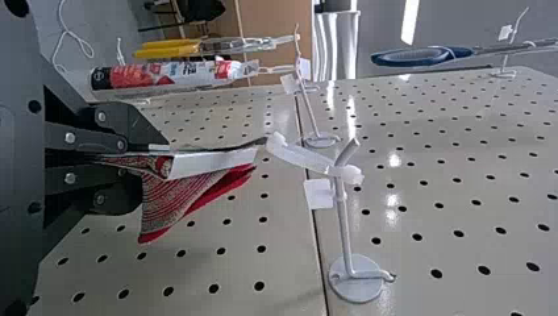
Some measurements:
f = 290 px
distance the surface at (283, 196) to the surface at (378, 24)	75.9 inches
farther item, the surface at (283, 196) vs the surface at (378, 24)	the surface at (378, 24)
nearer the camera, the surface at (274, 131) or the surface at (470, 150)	the surface at (470, 150)
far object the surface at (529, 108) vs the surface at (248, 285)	the surface at (529, 108)
